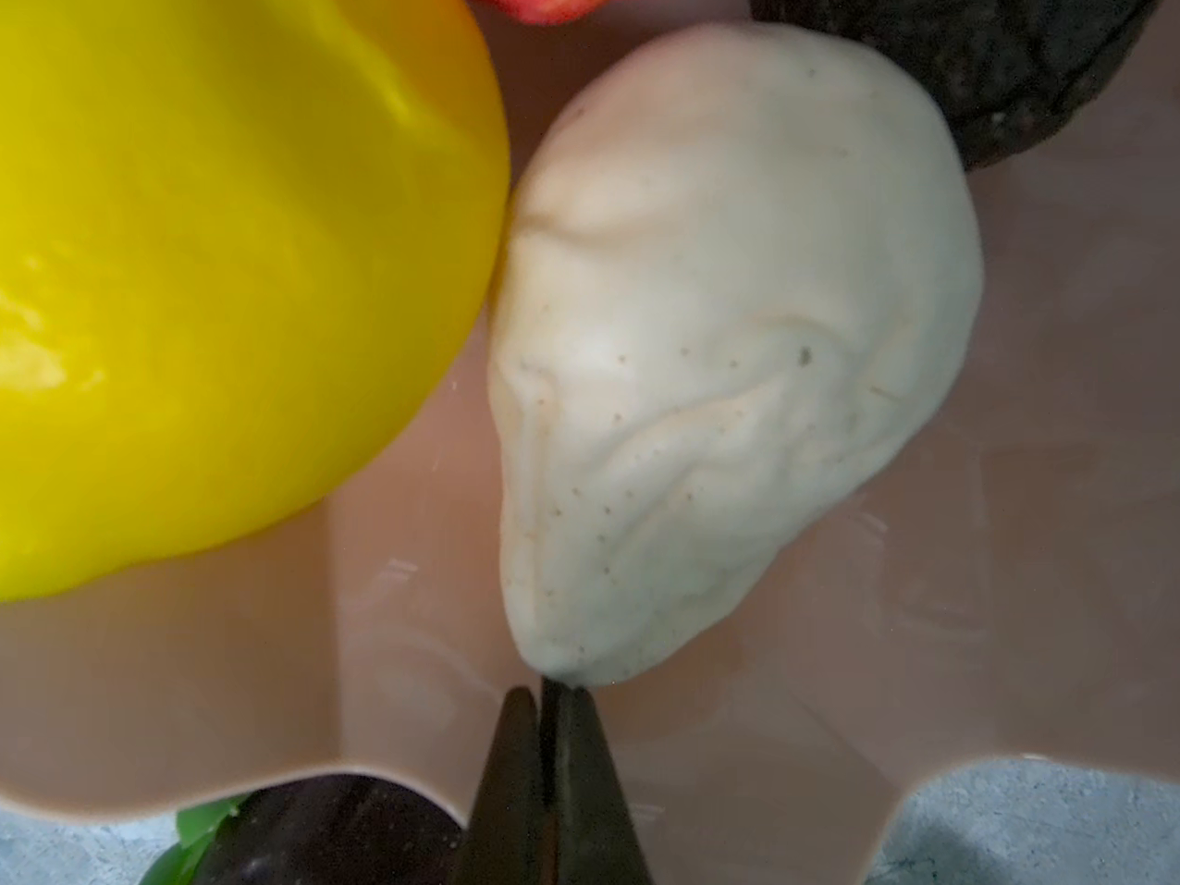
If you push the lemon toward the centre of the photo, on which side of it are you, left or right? left
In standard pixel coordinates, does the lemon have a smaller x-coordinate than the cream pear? yes
